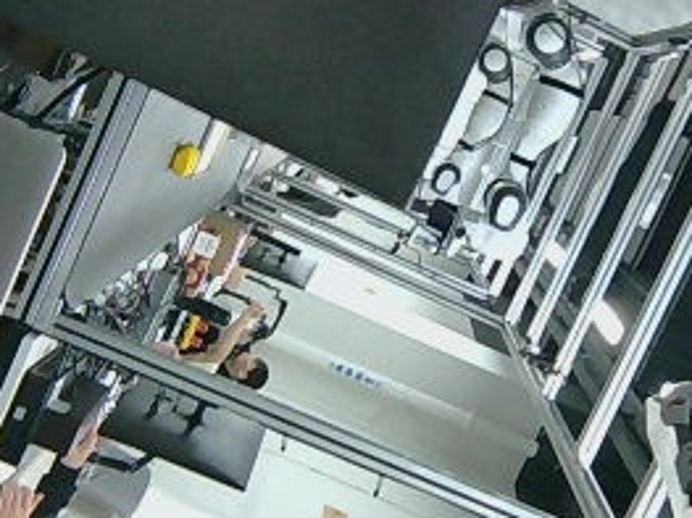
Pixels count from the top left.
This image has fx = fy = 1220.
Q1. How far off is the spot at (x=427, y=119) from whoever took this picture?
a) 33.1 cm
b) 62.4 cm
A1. b)

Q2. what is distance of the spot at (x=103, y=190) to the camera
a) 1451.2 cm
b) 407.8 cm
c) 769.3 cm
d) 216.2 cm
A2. d)

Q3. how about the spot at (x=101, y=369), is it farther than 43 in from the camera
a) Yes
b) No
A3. a)

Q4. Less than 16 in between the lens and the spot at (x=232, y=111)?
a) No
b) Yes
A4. a)

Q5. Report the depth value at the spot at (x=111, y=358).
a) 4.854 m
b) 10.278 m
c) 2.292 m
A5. c)

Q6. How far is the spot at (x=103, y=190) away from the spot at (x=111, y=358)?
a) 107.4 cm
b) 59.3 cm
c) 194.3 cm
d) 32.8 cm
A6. d)

